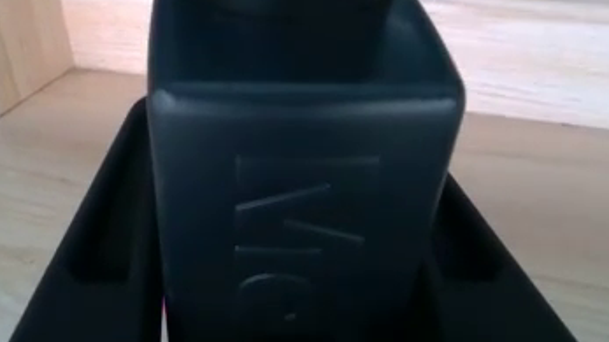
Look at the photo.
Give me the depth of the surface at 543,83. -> 396mm
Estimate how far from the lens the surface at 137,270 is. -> 79mm
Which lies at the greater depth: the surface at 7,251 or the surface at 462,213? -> the surface at 7,251
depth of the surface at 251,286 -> 79mm
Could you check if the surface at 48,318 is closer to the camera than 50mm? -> no
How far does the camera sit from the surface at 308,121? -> 64mm
